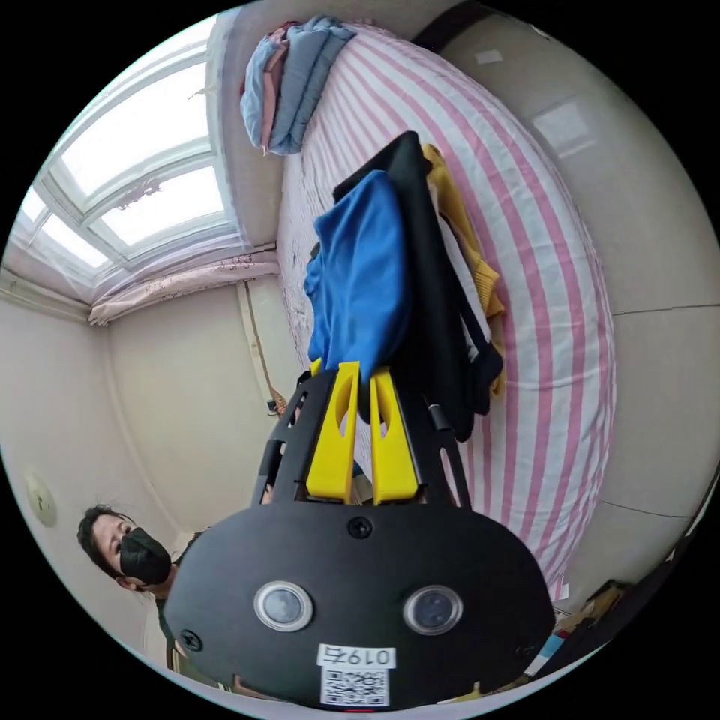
**Question:** What distance is there between the surface at (187,436) and the surface at (209,393)?
1: 0.25 m 2: 1.18 m 3: 0.71 m 4: 0.42 m
**Answer:** 3: 0.71 m

**Question:** How much distance separates the camera from the surface at (238,342)?
1: 2.43 m 2: 1.26 m
**Answer:** 1: 2.43 m

**Question:** Measure how far the surface at (238,342) and the surface at (206,247) are from each other.
1: 1.24 m 2: 2.17 m
**Answer:** 1: 1.24 m

**Question:** From this vantage point, how far off is the surface at (187,436)?
1: 0.72 m 2: 2.13 m 3: 1.24 m 4: 0.42 m
**Answer:** 2: 2.13 m

**Question:** What distance separates the surface at (274,366) from the surface at (204,384)?
1: 0.47 m 2: 0.68 m 3: 1.41 m 4: 0.98 m
**Answer:** 4: 0.98 m

**Question:** Estimate the camera's range to the surface at (206,247).
1: 1.79 m 2: 1.19 m 3: 0.79 m
**Answer:** 1: 1.79 m

